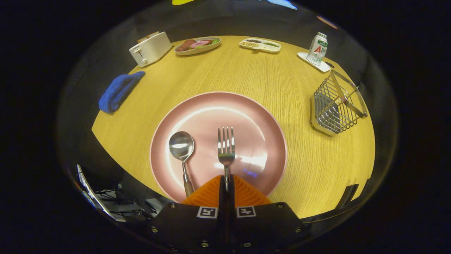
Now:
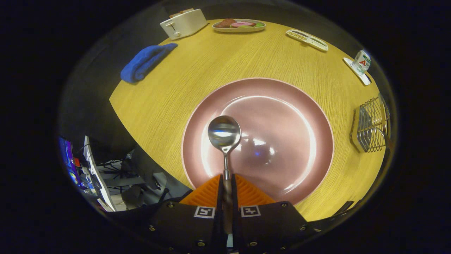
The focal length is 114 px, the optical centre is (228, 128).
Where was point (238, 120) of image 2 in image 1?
[192, 132]
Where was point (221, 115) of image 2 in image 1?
[178, 131]
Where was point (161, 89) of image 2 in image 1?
[134, 116]
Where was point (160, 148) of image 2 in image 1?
[138, 167]
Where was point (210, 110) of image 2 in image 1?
[169, 128]
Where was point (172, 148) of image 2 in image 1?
[146, 165]
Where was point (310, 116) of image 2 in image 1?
[258, 116]
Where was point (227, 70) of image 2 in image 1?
[183, 92]
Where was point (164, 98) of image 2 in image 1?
[136, 123]
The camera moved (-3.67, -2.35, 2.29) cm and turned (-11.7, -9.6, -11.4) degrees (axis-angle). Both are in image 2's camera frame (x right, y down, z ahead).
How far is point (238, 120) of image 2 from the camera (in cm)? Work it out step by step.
Same point in image 1: (192, 132)
Lens distortion: small
With the camera's turn undone = (192, 132) rotated by (11.7, 9.6, 11.4) degrees = (214, 104)
Parallax in x = 214 - 238 = -24 px
Pixels from centre = 214 - 228 = -14 px
Depth = (focal length * move right - pixels from centre * move ahead) / parallax = (114 * (-3.67) - (-14) * 2.29) / (-24) = (-418.38 - (-32.06)) / (-24) = -386.32 / (-24) = 16.1 cm
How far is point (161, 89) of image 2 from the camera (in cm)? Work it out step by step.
Same point in image 1: (134, 116)
Lens distortion: too large to triangulate
Depth by eye: about 20.5 cm
